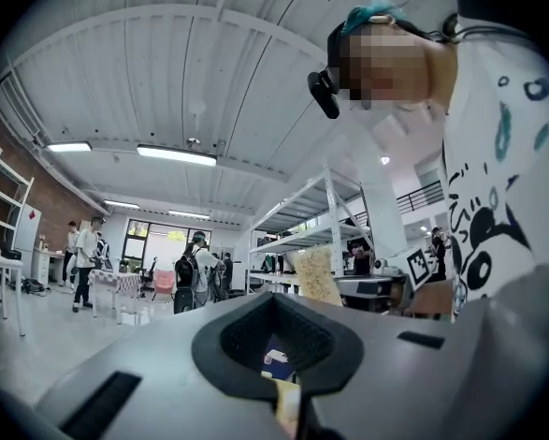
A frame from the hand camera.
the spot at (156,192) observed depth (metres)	3.300
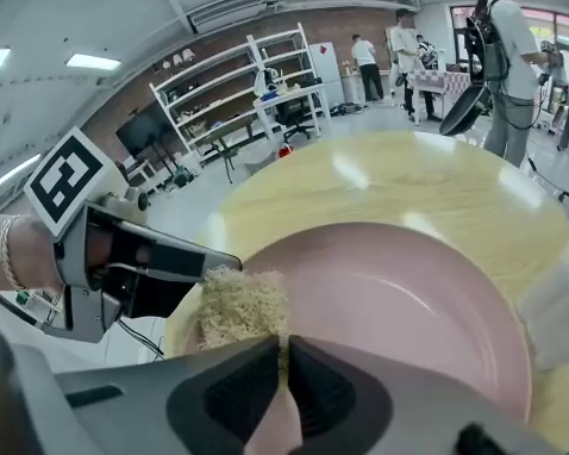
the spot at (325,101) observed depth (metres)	2.016
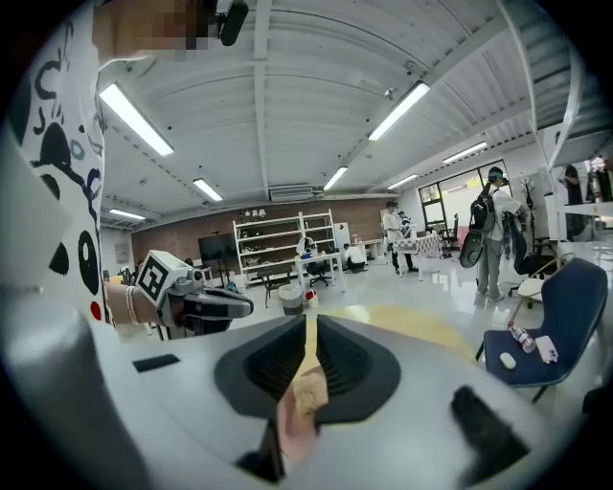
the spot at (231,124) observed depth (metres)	1.630
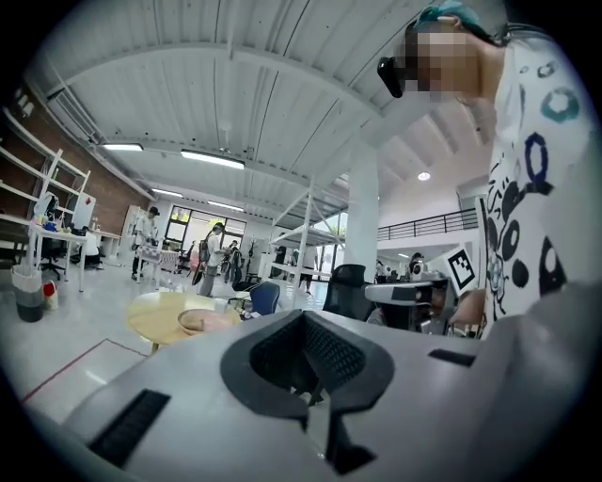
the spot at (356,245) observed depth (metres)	1.346
